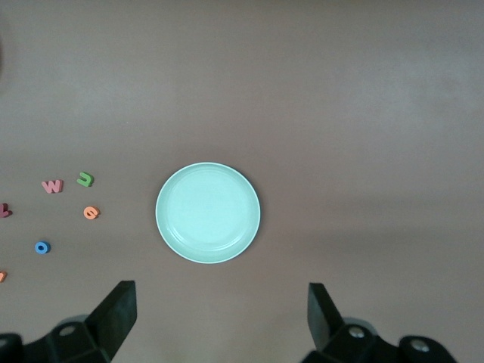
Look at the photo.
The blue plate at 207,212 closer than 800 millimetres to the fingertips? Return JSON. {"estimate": true}
